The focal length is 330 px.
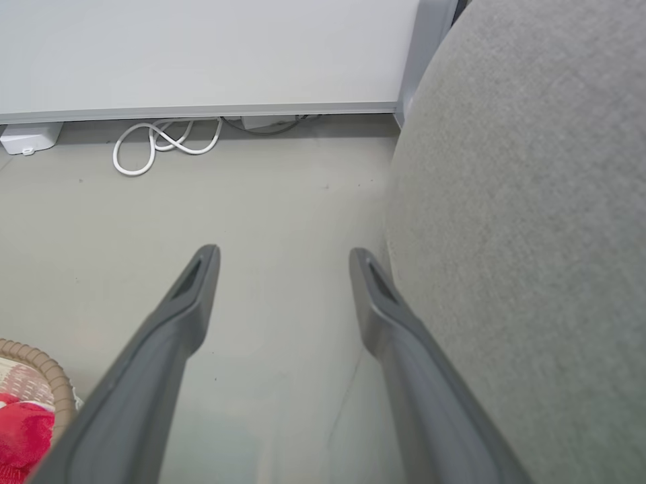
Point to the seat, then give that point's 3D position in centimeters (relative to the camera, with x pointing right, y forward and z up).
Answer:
(565,236), at (7.9, 11.4, 0.2)

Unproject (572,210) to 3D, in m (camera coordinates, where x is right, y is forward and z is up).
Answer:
(0.081, 0.114, 0.010)

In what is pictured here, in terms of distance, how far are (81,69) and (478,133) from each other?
59.9 centimetres

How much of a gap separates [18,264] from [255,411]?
1.305 feet

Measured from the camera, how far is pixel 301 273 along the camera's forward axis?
1.422 ft

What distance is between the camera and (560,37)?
0.136m

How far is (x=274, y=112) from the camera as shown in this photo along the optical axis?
1.863ft

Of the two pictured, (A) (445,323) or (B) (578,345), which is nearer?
(B) (578,345)

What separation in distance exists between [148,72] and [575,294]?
60.0cm

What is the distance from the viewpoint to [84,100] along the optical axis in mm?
517

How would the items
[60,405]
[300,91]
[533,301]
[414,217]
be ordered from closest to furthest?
[533,301] < [60,405] < [414,217] < [300,91]

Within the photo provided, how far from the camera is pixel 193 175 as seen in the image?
0.551m

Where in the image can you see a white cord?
[161, 140]

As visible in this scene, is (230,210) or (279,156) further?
(279,156)

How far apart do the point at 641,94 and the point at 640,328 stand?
70 millimetres

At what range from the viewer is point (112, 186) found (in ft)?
1.718

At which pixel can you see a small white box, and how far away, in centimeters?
(29, 138), 56.2 centimeters

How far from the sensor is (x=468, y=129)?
17.7 cm

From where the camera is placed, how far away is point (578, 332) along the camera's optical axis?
0.106 metres

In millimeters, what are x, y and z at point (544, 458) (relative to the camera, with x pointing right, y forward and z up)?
(73, 112, -71)
